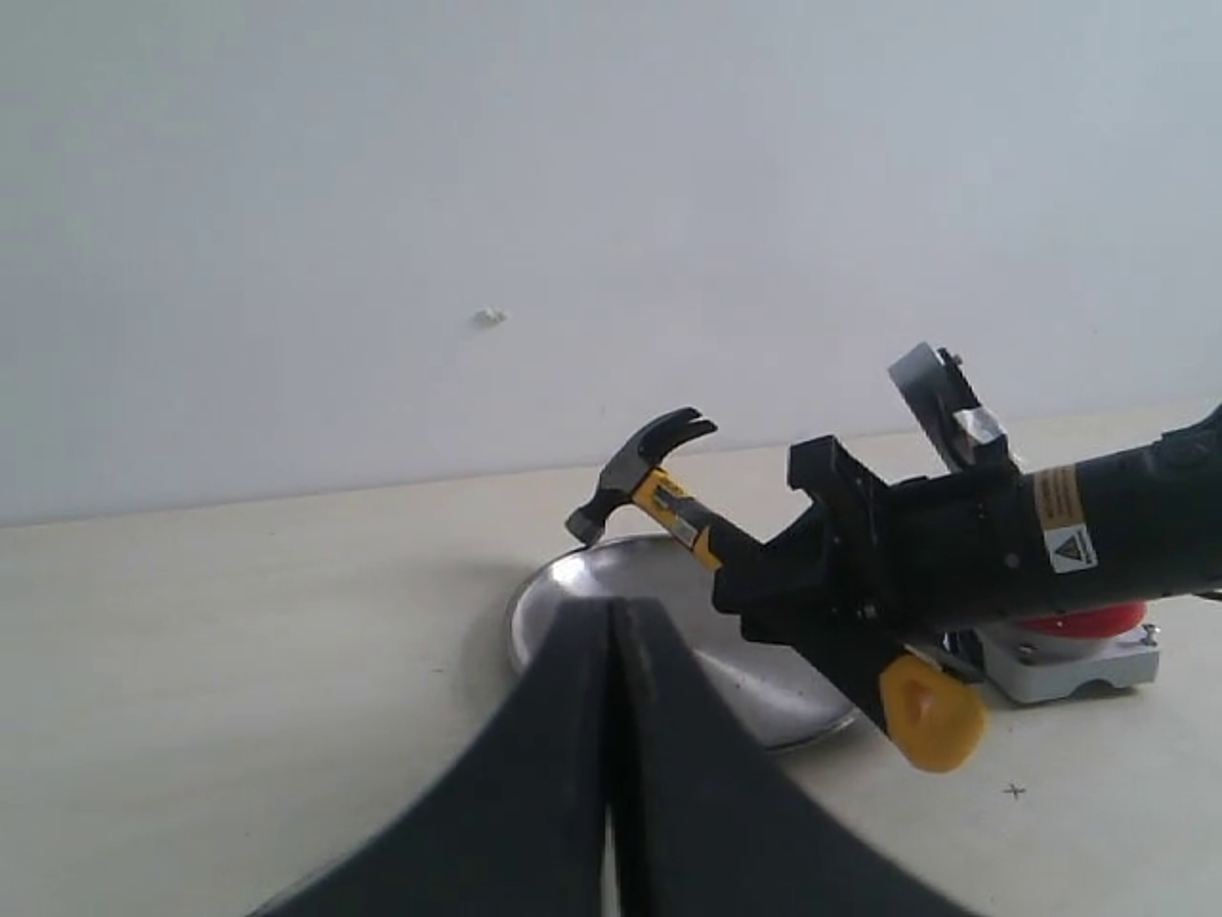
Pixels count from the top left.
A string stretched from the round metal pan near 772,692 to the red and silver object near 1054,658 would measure 140 mm.
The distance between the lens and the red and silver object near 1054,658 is 471 mm.
